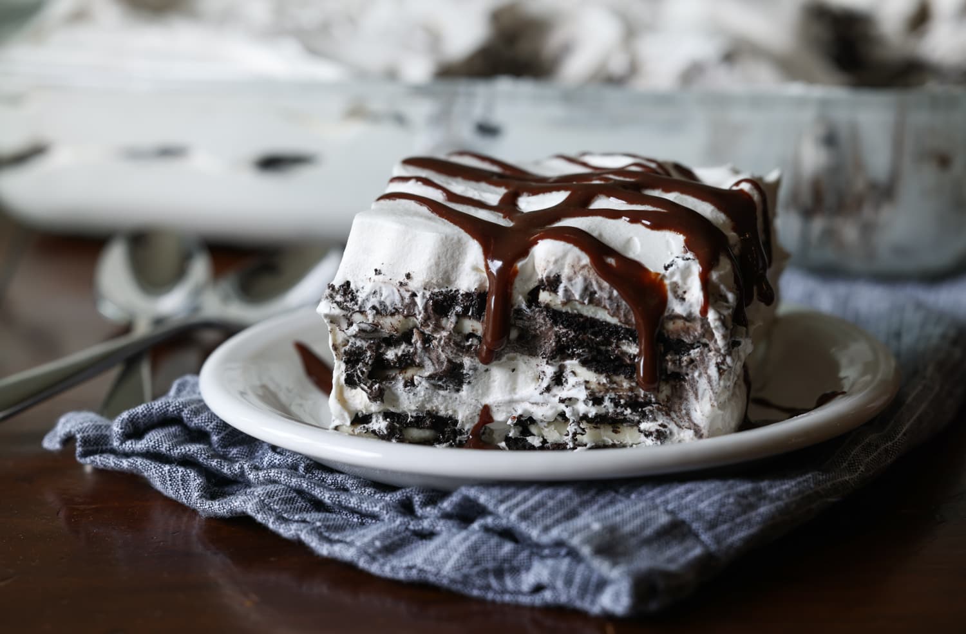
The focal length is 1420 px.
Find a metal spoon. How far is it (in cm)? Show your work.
Location: (146, 298)
Endpoints: (111, 418), (165, 233)
Apparent size = sqrt((165 - 111)^2 + (418 - 233)^2) = 193 px
Physical size: about 6.2 cm
Depth = focal length * physical size / apparent size = 1420 * 6.2 / 193 = 45.6 cm
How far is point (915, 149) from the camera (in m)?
0.433
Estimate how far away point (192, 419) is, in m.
0.312
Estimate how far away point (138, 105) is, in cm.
47.9
